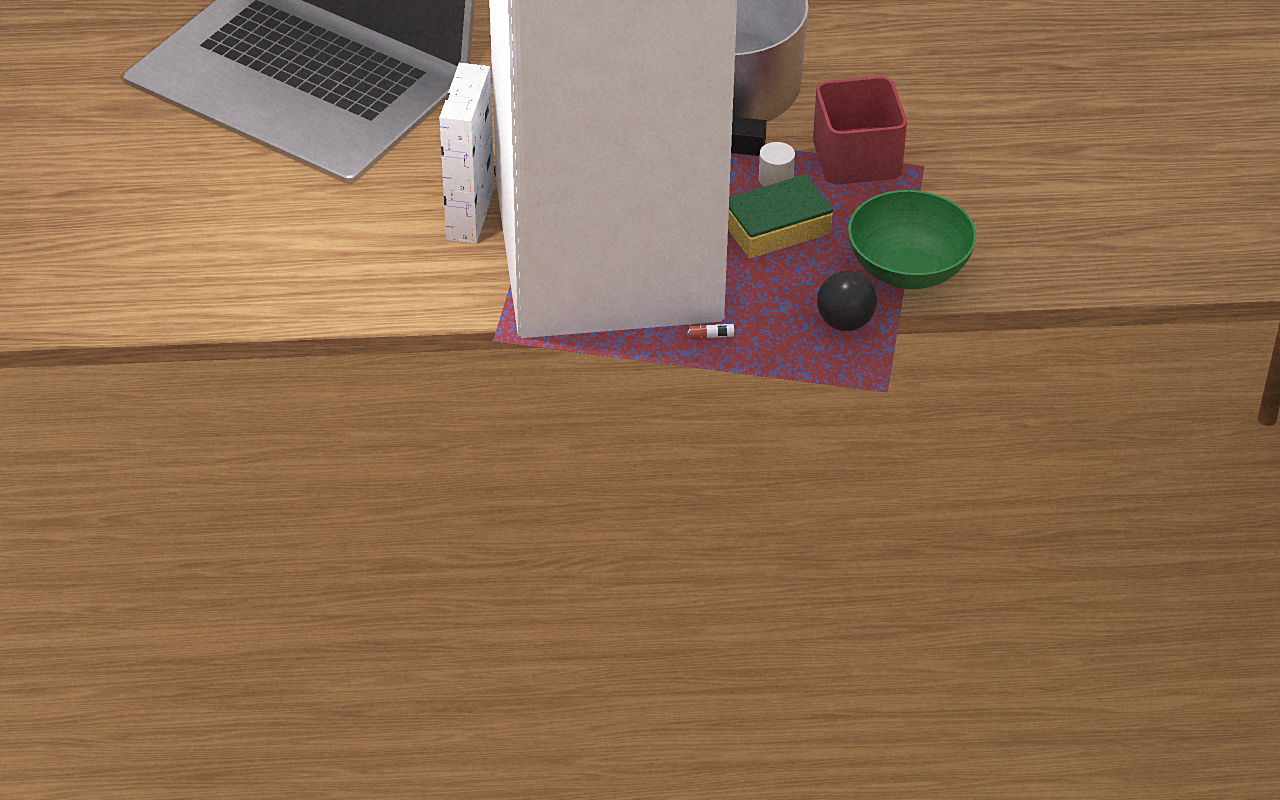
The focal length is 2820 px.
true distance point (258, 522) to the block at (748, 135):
3.5 ft
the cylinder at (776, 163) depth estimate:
10.8 ft
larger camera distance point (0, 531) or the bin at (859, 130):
point (0, 531)
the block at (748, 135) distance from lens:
11.0 ft
